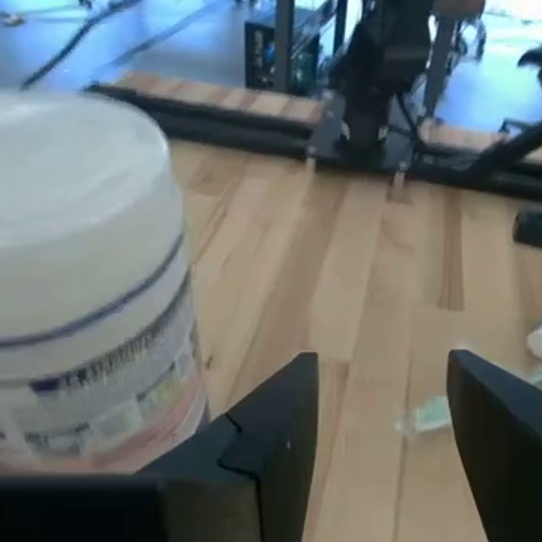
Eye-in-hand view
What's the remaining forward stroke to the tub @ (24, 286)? 2.5 cm
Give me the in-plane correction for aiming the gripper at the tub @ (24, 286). left: 9.7 cm, up: 0.8 cm
